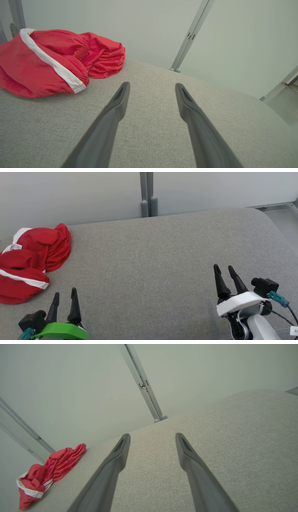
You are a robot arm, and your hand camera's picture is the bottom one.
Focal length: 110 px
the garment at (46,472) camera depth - 43.0cm
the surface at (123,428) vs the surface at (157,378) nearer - the surface at (157,378)
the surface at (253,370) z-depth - 62.6cm
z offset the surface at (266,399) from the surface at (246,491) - 14.3cm
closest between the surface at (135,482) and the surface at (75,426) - the surface at (135,482)
